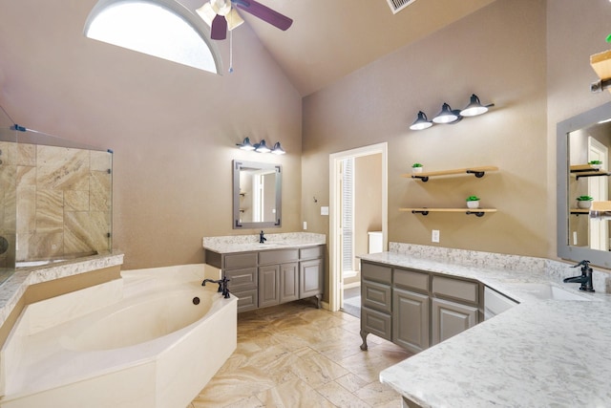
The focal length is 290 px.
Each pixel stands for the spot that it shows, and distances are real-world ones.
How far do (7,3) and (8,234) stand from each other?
2.14 metres

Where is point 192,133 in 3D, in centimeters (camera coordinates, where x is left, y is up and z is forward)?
(144, 90, 364)

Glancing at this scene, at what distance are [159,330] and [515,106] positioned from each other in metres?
3.86

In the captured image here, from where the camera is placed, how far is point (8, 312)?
1.54 m

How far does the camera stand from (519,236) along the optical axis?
2.37m

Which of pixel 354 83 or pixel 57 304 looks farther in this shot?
pixel 354 83

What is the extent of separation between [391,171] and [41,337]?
3.43 metres

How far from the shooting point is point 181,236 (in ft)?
11.6

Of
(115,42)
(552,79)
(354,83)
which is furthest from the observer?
(354,83)

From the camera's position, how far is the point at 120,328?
254 centimetres

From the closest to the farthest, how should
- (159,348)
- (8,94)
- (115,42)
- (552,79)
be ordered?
(159,348), (552,79), (8,94), (115,42)

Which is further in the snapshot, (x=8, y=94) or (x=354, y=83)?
(x=354, y=83)

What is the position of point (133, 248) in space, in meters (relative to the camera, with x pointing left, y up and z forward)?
(1.95, -0.51, 3.22)

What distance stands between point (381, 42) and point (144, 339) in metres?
4.04

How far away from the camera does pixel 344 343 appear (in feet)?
10.1

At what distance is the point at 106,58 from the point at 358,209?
4176 mm

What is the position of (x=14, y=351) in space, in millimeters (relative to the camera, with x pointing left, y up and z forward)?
(1685, -852, 1656)

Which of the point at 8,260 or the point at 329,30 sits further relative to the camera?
the point at 329,30

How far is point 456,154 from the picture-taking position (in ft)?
9.12

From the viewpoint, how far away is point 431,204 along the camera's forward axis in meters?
2.97

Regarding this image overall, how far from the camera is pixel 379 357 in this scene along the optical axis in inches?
109

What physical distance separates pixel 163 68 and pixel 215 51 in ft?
2.51

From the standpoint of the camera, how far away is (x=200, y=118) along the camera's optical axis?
3.71m
